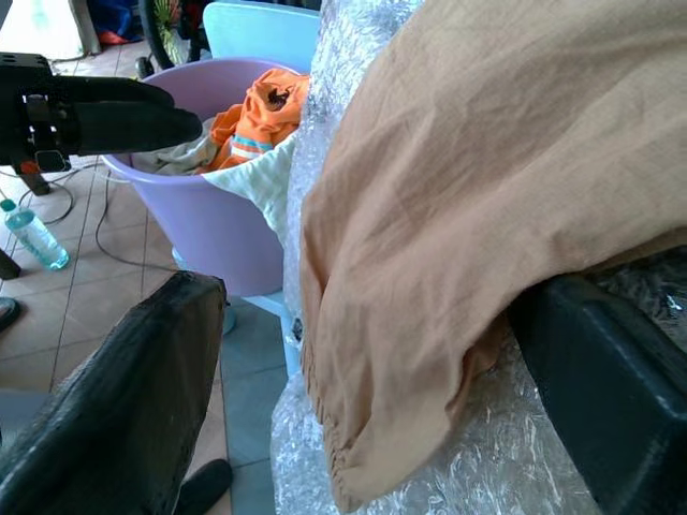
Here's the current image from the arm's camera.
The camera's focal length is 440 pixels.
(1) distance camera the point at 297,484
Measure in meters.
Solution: 0.245 m
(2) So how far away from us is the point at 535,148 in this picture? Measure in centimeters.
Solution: 9.7 cm
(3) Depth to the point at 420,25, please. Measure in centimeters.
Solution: 14.7 cm
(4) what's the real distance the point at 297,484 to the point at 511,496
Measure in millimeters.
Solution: 176 mm
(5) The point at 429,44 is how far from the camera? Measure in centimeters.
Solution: 13.6 cm
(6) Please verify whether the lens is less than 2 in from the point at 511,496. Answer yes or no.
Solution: no
